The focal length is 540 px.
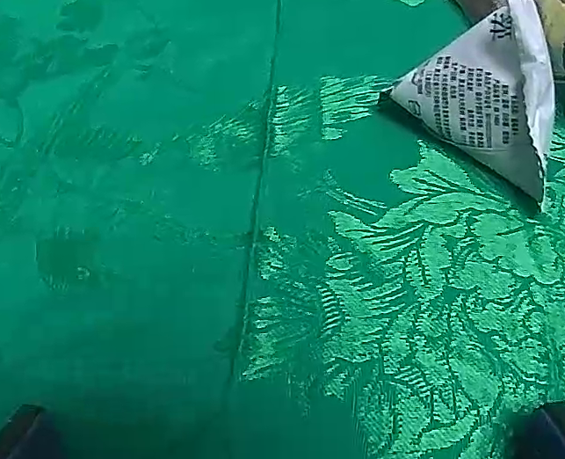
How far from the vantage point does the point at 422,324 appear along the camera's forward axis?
0.404 ft

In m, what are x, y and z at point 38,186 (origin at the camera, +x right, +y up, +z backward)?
(-0.074, 0.013, -0.153)

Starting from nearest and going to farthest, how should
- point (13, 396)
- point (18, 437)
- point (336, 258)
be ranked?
point (18, 437) → point (13, 396) → point (336, 258)

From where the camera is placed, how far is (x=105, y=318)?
0.411ft

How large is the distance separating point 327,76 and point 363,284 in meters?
0.083

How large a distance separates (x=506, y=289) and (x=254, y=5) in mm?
153

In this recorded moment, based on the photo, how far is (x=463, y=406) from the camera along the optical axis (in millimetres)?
111

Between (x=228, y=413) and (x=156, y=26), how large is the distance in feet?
0.520

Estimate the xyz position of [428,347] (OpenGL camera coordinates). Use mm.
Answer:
(34, -27, -120)

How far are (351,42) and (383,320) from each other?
115 mm

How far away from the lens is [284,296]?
129 millimetres

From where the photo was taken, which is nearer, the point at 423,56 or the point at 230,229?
the point at 230,229

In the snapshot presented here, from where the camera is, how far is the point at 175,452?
0.347 feet

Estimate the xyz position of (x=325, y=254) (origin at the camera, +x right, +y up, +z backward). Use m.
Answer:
(0.011, -0.006, -0.136)

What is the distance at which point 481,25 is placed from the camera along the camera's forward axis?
14.0 centimetres

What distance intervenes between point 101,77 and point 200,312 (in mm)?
106

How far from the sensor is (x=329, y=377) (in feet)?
0.380

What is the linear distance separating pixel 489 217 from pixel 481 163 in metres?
0.021

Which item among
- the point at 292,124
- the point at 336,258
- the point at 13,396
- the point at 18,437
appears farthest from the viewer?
the point at 292,124

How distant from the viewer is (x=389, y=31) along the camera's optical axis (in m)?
0.200

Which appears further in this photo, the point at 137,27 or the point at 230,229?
the point at 137,27

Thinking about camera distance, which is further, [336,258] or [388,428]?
[336,258]

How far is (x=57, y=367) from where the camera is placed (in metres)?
0.118
